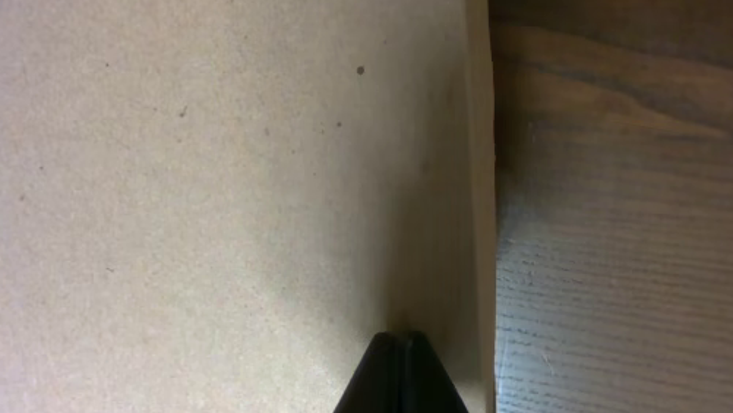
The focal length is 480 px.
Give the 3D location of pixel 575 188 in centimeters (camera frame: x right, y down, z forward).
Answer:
(8.1, -0.7, 17.7)

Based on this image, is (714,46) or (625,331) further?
(625,331)

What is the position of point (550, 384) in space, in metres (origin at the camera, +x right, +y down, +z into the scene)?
(0.077, 0.074, 0.195)

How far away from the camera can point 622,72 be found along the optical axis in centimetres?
16.5

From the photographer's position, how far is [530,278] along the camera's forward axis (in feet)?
0.619

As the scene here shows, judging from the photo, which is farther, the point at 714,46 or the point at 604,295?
the point at 604,295

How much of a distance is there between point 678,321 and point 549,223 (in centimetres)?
6.2

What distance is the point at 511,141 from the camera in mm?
180

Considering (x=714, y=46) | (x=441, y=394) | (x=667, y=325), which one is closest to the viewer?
(x=441, y=394)

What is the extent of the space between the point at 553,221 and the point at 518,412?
0.277 feet

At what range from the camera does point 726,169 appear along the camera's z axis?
0.163 m

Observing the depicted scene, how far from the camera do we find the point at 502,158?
182 mm

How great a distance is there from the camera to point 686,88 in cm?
16.1

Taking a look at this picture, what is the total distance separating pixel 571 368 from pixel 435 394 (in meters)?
0.148

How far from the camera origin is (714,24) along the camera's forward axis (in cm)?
15.5

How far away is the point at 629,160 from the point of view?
17.1 cm

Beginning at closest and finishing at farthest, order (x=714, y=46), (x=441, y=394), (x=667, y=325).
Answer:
(x=441, y=394), (x=714, y=46), (x=667, y=325)

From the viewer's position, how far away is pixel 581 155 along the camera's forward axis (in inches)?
6.88

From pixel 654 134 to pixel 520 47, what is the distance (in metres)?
0.059

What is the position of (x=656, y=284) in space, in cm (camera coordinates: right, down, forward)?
(11.2, 3.0, 17.7)

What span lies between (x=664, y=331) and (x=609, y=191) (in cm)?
6.0

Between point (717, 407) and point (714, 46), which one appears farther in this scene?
point (717, 407)

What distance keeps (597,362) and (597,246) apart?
0.160 feet
